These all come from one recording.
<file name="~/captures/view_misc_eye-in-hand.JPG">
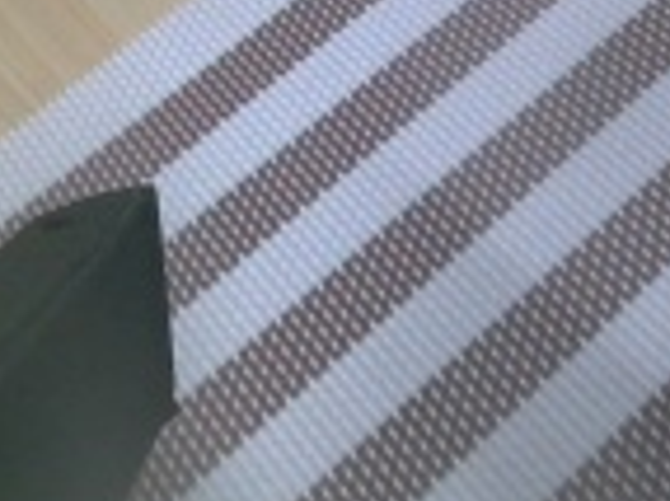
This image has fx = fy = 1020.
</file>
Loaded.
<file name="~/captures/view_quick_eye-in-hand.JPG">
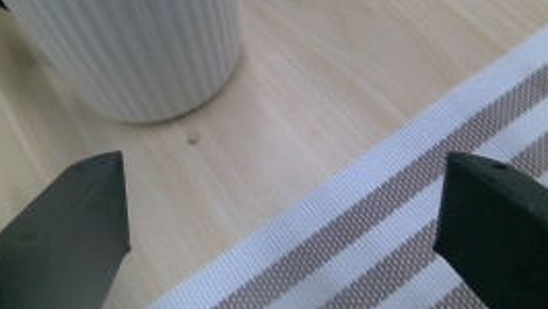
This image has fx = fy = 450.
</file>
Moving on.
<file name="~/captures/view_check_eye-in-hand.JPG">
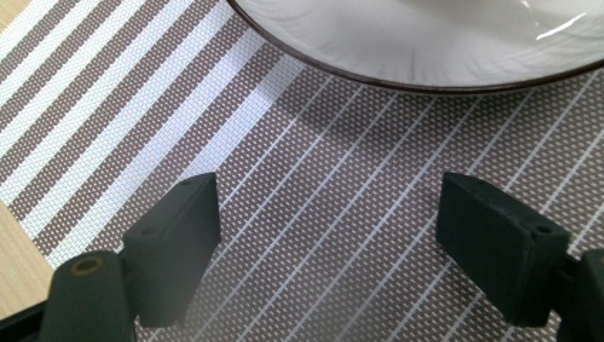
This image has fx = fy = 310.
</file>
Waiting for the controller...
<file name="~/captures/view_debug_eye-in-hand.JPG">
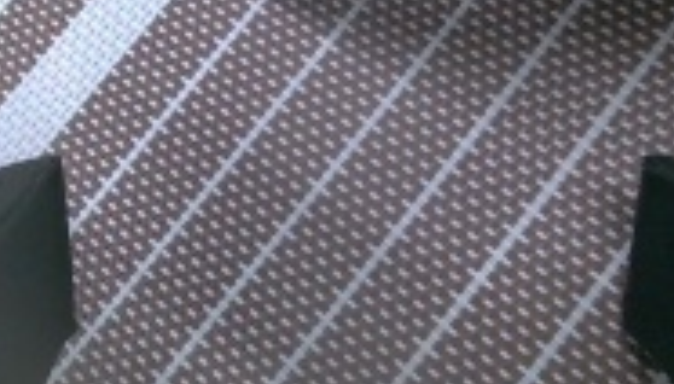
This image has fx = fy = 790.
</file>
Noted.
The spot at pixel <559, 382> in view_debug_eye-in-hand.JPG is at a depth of 107 mm.
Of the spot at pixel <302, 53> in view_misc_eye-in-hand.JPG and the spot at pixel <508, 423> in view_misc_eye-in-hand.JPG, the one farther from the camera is the spot at pixel <302, 53> in view_misc_eye-in-hand.JPG.
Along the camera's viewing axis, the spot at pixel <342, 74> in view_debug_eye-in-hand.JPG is 118 mm out.
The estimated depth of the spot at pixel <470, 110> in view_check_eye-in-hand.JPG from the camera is 115 mm.
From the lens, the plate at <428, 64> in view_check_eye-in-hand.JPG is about 107 mm away.
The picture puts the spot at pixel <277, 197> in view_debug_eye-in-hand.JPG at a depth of 116 mm.
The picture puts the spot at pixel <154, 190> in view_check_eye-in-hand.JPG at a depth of 130 mm.
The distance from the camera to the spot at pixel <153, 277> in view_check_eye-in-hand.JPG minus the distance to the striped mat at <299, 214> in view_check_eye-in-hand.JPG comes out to -53 mm.
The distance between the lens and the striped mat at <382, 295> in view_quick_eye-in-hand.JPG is 165 mm.
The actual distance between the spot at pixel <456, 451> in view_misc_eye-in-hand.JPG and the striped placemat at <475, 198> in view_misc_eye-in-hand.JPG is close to 38 mm.
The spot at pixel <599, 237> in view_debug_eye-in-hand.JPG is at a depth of 110 mm.
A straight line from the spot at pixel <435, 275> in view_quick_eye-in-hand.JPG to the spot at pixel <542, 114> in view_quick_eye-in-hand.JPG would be 86 mm long.
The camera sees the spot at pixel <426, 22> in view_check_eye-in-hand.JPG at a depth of 117 mm.
